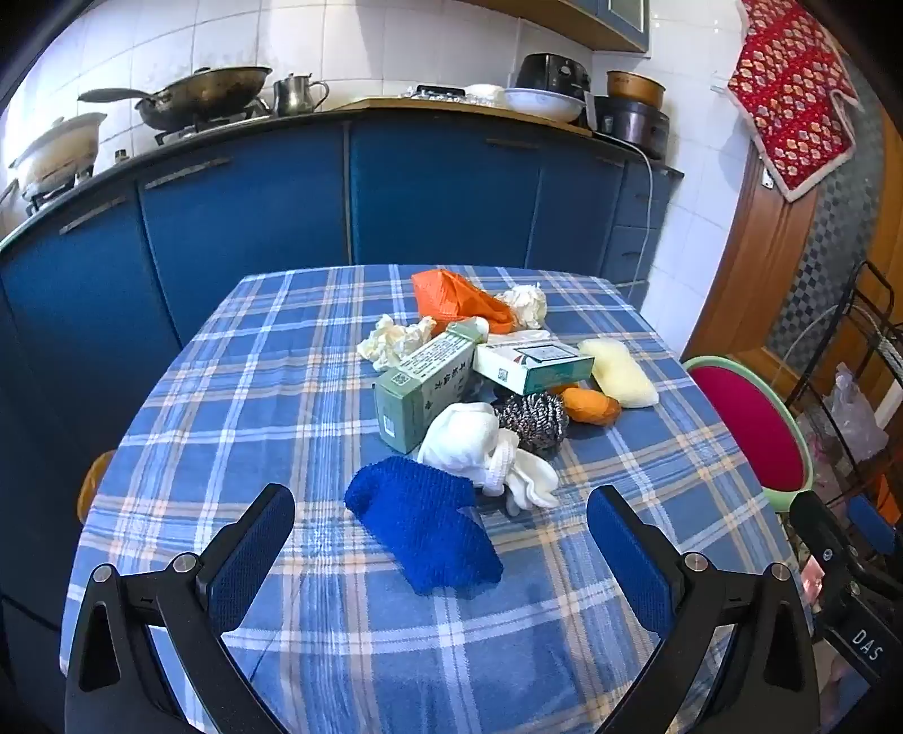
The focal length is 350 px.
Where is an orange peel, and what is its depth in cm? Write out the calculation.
Position in the image: (593, 407)
Opposite edges: (581, 423), (587, 388)
Size in the image = sqrt((587 - 581)**2 + (423 - 388)**2) = 36 px
Real size ~ 2.5 cm
Distance from the camera = focal length * real size / size in the image = 350 * 2.5 / 36 = 24.3 cm
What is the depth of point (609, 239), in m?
0.986
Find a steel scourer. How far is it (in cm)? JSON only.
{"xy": [534, 418], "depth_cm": 21.5}
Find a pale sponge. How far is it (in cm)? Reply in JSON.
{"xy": [618, 370], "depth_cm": 28.1}
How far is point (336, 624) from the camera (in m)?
0.146
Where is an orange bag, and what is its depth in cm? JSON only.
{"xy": [457, 298], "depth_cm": 28.6}
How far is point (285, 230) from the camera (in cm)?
53.2
